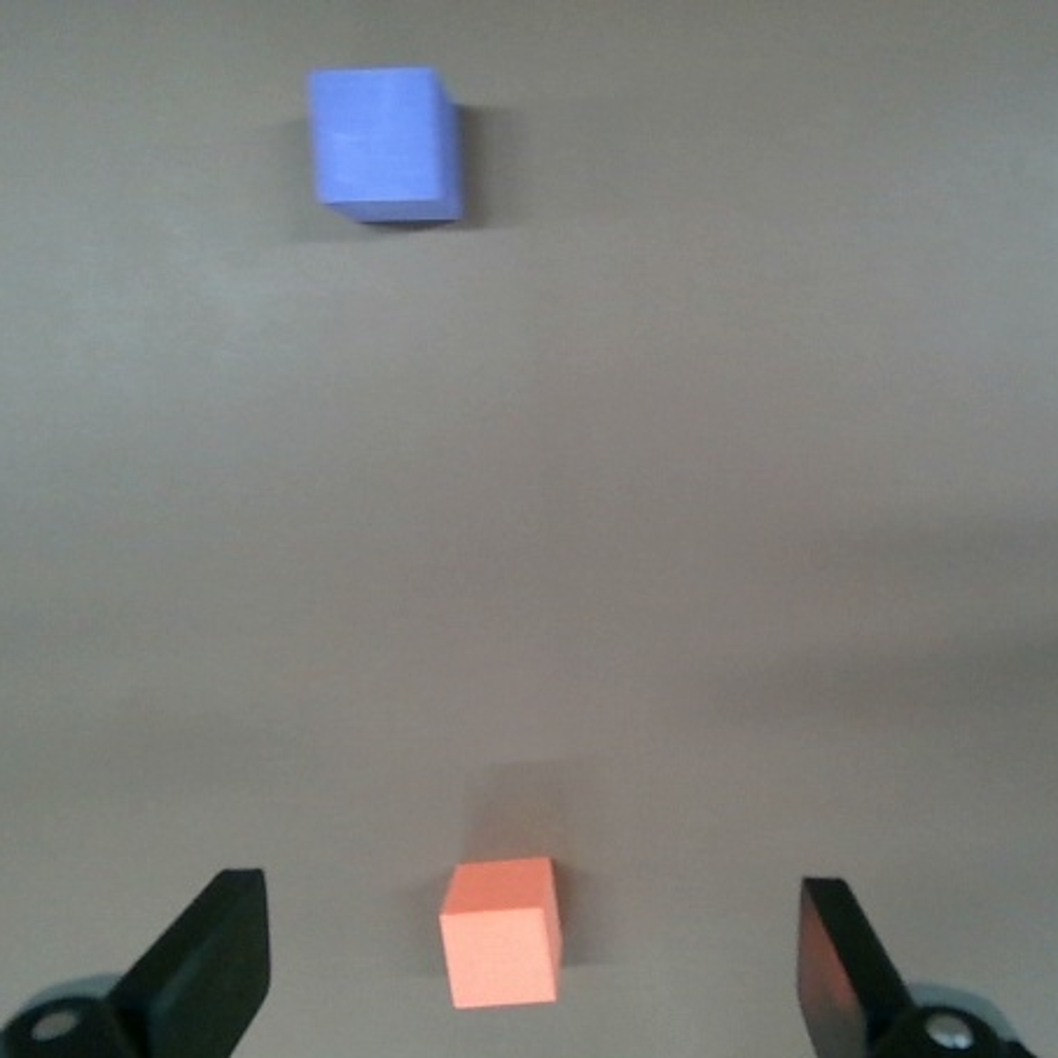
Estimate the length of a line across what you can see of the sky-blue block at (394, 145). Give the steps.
Real size ≈ 7.0 cm
Endpoints: (313, 149), (456, 142)
Apparent size = √((456 − 313)² + (149 − 142)²) = 143 px
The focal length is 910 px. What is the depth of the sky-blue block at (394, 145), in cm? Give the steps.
Depth = focal length × real size ÷ apparent size = 910 × 7.0 ÷ 143 = 44.5 cm
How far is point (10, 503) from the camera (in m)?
0.533
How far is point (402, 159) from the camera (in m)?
0.438
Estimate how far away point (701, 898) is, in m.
0.584
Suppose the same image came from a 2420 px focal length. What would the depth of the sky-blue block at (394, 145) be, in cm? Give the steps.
Depth = focal length × real size ÷ apparent size = 2420 × 7.0 ÷ 143 = 118.5 cm
